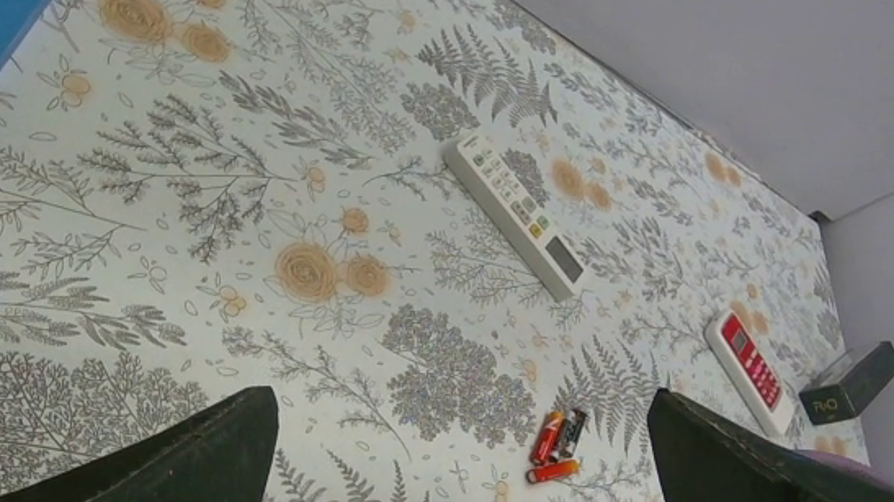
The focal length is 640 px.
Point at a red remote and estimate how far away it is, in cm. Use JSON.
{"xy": [749, 362], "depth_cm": 64.0}
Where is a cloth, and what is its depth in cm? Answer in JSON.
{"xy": [463, 422], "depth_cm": 42.2}
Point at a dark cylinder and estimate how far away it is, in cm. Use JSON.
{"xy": [574, 432], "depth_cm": 46.9}
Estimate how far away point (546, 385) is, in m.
0.480
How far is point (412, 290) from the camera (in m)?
0.433
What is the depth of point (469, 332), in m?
0.452
